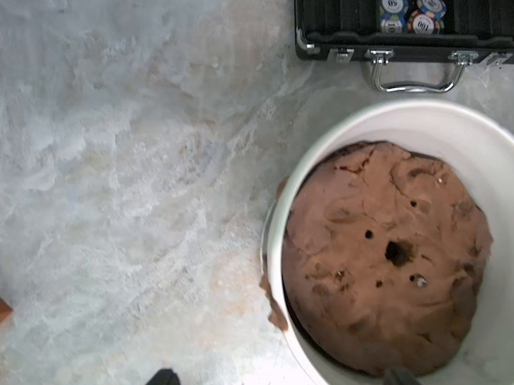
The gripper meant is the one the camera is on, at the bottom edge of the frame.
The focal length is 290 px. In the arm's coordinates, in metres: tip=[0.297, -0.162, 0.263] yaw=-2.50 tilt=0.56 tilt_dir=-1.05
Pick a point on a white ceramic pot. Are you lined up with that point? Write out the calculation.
White ceramic pot: pixel (436, 128)
Where the gripper would land: (272, 314)
Gap right in the picture ~ 0.130 m
Gap up in the picture ~ 0.127 m
Picture right, in the arm's axes = (cos(yaw), sin(yaw)) = (cos(-2.50), sin(-2.50)) = (-0.801, -0.598)
Picture up, in the arm's axes = (-sin(yaw), cos(yaw)) = (0.598, -0.801)
Move = gap right * picture right + gap up * picture up = 0.130 * (-0.801, -0.598) + 0.127 * (0.598, -0.801) = (-0.028, -0.179) m
Goal = tip + move = (0.297, -0.162) + (-0.028, -0.179) = (0.269, -0.341) m
Length of the move = sqrt((-0.028)**2 + (-0.179)**2) = 0.181 m
Lined up (within 0.02 m)? 0.181 >= 0.02, so no
